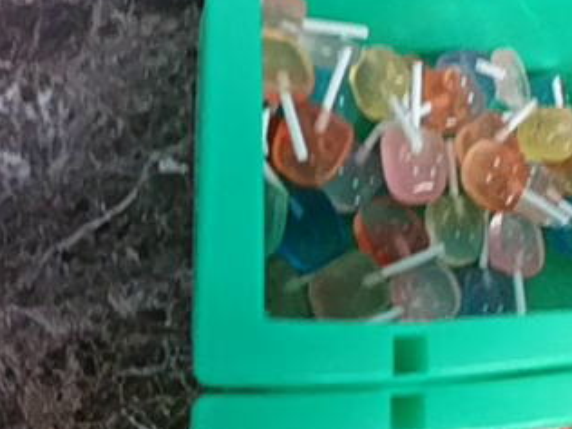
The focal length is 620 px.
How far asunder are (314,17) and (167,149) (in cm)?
6.0

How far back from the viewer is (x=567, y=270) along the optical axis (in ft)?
0.669

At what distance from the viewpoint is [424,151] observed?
0.609 ft

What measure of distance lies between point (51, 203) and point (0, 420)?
0.063m

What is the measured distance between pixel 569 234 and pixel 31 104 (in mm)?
181

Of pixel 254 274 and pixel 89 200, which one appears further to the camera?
pixel 89 200

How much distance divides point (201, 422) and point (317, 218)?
9.4 centimetres

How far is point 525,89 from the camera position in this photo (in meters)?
0.213

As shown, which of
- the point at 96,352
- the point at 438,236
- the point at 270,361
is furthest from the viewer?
the point at 438,236

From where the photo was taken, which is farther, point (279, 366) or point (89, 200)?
point (89, 200)

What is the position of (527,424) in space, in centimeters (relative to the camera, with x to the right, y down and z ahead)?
(4.5, 3.9, 10.6)

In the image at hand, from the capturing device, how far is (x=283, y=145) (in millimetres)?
172

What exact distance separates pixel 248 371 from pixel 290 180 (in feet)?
0.291

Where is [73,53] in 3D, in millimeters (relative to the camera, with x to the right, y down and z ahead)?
(-66, -50, 181)

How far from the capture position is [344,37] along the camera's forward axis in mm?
184

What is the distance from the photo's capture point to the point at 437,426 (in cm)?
10.1

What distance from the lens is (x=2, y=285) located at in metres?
0.159

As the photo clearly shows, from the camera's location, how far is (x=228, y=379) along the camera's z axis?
0.093 meters

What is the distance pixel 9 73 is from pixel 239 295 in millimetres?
122

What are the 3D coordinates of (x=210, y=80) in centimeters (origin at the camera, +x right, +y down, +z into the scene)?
(-1.3, -2.3, 10.5)

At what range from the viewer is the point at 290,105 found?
17.0 cm

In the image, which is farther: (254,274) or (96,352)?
(96,352)

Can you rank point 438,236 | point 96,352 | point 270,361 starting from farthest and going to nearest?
point 438,236, point 96,352, point 270,361
